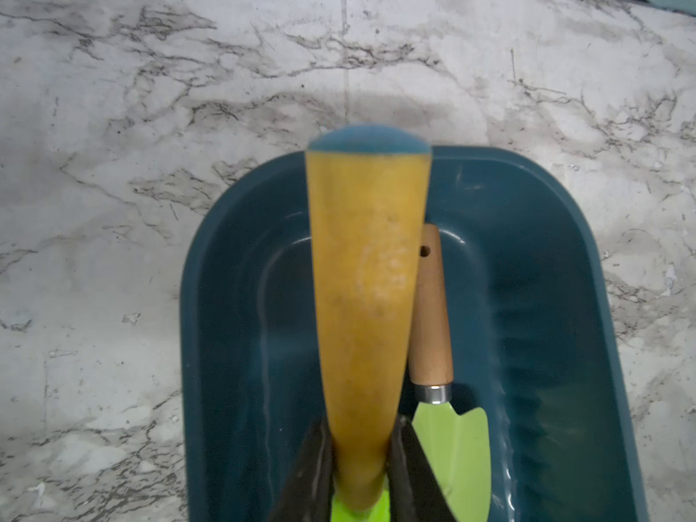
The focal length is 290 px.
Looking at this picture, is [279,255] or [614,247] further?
[614,247]

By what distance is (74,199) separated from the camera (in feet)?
0.496

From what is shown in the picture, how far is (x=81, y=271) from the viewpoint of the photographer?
0.148 meters

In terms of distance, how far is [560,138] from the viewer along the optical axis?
0.685 feet

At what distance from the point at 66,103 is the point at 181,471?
185mm

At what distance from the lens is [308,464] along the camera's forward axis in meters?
0.071

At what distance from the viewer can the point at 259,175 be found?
10.6 centimetres

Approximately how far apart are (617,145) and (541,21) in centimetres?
10.5

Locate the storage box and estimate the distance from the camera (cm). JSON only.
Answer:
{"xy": [224, 339], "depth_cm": 12.1}

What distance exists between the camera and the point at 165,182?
15.9cm

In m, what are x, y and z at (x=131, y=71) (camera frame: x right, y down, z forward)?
(-0.117, -0.096, 0.164)

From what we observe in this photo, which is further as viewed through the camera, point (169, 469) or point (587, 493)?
point (169, 469)

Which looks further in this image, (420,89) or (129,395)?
(420,89)

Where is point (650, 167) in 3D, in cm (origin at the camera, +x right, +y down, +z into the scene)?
(23.5, -6.8, 22.1)

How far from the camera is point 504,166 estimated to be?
123 mm

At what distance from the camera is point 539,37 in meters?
0.216

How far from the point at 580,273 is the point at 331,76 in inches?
6.62

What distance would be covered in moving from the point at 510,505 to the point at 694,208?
256mm
